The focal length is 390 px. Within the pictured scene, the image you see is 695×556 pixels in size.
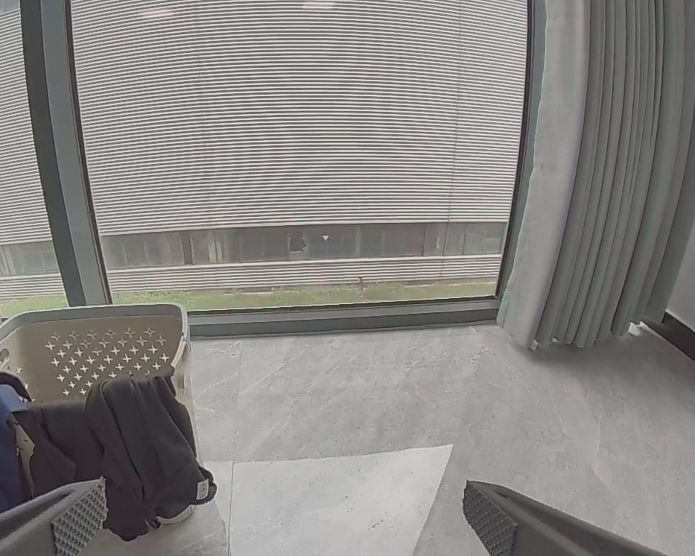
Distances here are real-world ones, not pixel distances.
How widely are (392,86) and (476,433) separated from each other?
98.4cm

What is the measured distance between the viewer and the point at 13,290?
3.428 ft

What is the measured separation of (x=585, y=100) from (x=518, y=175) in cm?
40.5

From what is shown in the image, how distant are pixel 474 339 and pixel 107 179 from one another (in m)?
1.299

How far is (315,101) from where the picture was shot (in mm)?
1085

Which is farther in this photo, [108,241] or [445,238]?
[445,238]

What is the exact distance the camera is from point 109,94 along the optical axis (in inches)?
36.64

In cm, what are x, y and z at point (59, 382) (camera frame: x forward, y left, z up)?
(65.0, 59.3, -22.1)

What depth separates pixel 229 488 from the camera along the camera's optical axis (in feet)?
2.253

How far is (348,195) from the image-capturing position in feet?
4.006

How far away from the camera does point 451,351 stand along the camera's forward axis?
1220mm

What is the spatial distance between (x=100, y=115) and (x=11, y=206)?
0.432 metres

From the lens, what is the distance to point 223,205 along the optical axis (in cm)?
114.5

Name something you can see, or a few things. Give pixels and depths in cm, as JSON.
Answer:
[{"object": "basket", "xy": [89, 343], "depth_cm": 64.7}]

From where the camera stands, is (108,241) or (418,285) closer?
(108,241)

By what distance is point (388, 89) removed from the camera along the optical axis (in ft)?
3.667

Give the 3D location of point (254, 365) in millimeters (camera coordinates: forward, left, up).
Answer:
(1086, 266, -256)

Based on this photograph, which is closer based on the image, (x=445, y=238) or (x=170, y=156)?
(x=170, y=156)
